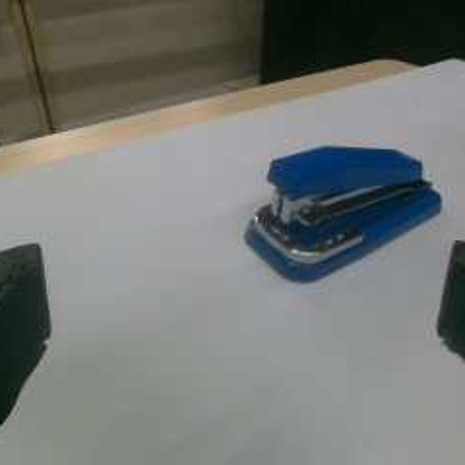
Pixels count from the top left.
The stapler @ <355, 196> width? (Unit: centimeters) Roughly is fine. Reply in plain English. To fit around the stapler @ <355, 196>, the fingers should spread 7 cm.
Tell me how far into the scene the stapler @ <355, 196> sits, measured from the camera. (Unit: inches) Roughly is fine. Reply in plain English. From the viewpoint of this photo, the stapler @ <355, 196> is 10 in away.
